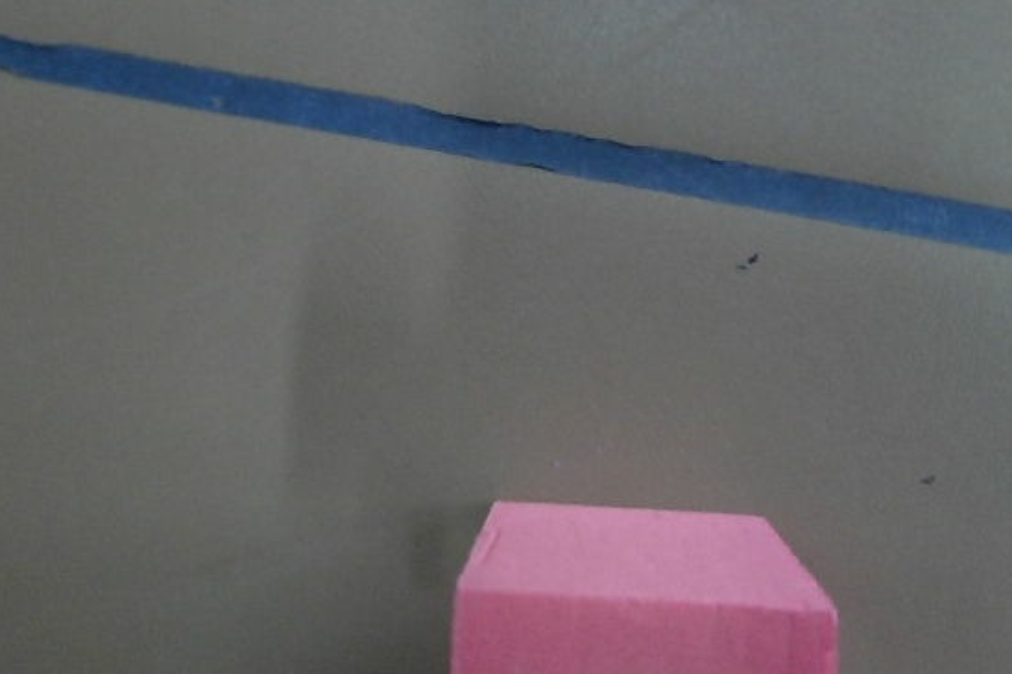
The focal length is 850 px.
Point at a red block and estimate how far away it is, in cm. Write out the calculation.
Pixel: (608, 621)
Endpoints: (455, 617), (835, 617)
Apparent span = 835 − 455 = 380 px
Physical span ≈ 6.1 cm
Distance = focal length × physical span / apparent span = 850 × 6.1 / 380 = 13.6 cm
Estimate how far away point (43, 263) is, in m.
0.200
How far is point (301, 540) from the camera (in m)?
0.198
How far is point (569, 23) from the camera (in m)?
0.199
